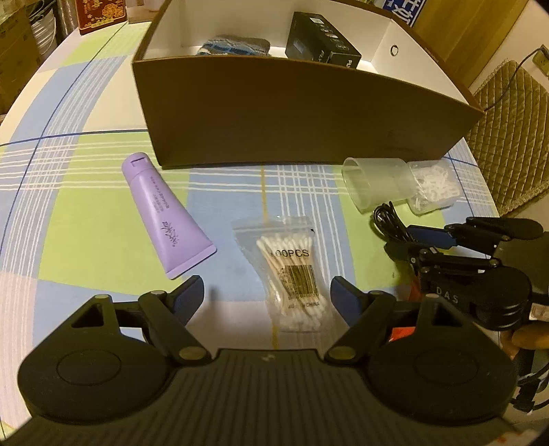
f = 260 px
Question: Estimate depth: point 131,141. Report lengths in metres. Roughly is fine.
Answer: 0.24 m

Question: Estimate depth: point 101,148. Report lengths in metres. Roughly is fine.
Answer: 0.23 m

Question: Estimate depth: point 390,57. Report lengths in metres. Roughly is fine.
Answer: 0.33 m

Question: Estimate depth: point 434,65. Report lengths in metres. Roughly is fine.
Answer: 0.24 m

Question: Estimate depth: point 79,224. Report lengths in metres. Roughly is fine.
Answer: 0.19 m

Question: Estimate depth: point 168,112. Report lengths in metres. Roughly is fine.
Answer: 0.17 m

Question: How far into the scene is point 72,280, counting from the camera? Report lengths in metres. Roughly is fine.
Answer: 0.17 m

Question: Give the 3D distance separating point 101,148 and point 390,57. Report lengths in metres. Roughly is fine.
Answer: 0.44 m

